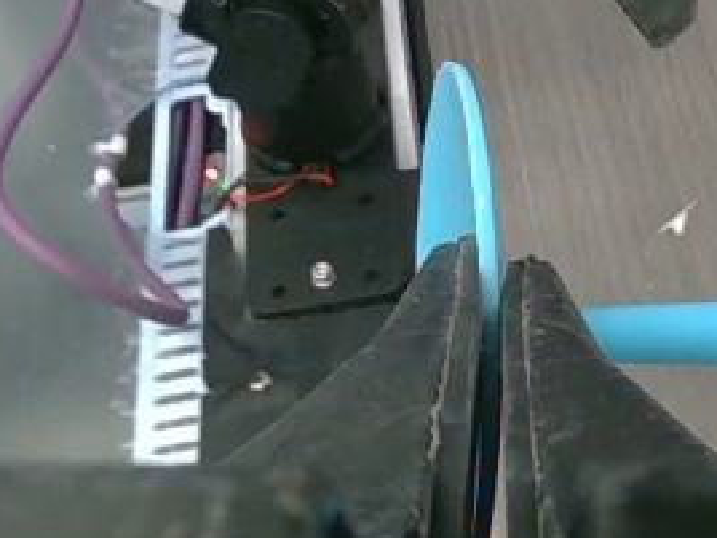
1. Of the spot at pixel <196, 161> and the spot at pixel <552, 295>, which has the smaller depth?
The spot at pixel <552, 295>.
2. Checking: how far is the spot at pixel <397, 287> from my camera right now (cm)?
50.0 centimetres.
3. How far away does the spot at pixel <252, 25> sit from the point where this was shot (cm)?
44.3 centimetres.
